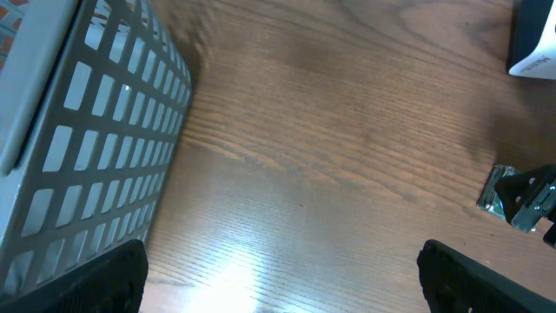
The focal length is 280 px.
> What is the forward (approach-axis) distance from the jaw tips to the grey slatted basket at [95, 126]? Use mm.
Roughly 102 mm.
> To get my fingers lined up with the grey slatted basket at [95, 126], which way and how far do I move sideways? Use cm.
Left 12.0 cm.
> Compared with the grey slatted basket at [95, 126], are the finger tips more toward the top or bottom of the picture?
Bottom.
